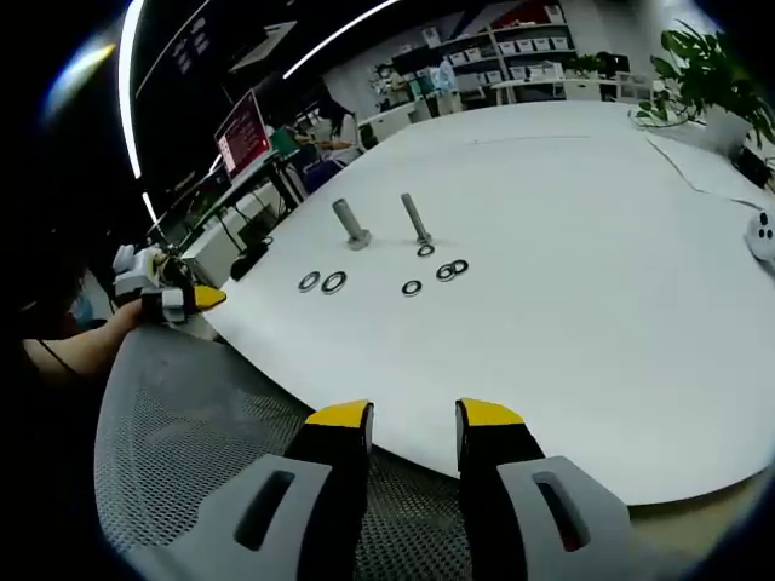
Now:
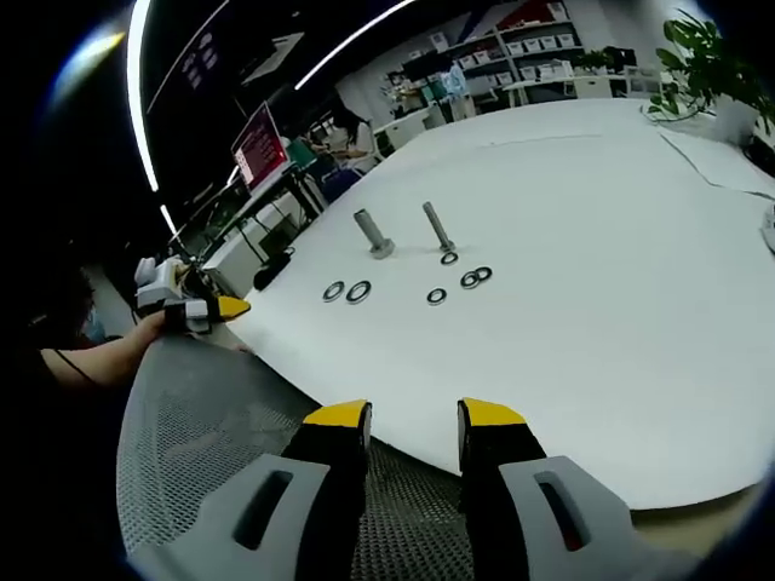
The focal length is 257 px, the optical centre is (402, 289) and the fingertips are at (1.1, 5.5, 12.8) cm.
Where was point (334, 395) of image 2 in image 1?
[309, 387]
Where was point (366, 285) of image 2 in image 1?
[341, 275]
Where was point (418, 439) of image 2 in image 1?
[409, 439]
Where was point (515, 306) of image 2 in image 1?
[492, 301]
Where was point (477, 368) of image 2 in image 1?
[455, 363]
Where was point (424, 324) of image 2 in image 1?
[399, 318]
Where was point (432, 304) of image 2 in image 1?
[407, 295]
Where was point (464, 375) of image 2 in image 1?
[443, 371]
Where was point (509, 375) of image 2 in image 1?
[488, 371]
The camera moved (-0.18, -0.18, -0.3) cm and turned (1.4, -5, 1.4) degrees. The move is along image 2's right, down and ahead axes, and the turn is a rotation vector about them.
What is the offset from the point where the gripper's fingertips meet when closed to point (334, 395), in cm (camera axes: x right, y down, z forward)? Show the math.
Match in image 1: (309, 387)
Lens distortion: small
Corrected for the turn = (309, 387) rotated by (-1.4, 5, -1.4) degrees = (335, 393)
Disparity in y = 393 − 395 = -2 px, too small to triangulate
Estimated depth ≈ 21.0 cm
Right of the camera ≈ -6.1 cm
Down from the camera ≈ 9.4 cm
Offset = (right, down, depth) − fingertips = (-6.1, 9.4, 21.0) − (1.1, 5.5, 12.8) = (-7.2, 3.9, 8.2) cm
Between the fingers? no
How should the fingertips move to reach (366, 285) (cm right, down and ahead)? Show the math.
Match in image 1: (341, 275)
Lens distortion: small
Corrected for the turn = (341, 275) rotated by (-1.4, 5, -1.4) degrees = (364, 283)
Disparity in x = 364 − 366 = -2 px, too small to triangulate
Estimated depth ≈ 30.9 cm
Right of the camera = (x − centre x) × depth / focal length = (366 − 402) × 30.9 / 257 = -4.3 cm
Down from the camera = (y − centre y) × depth / focal length = (285 − 289) × 30.9 / 257 = -0.5 cm
Offset = (right, down, depth) − fingertips = (-4.3, -0.5, 30.9) − (1.1, 5.5, 12.8) = (-5.4, -6.0, 18.1) cm
Between the fingers? no
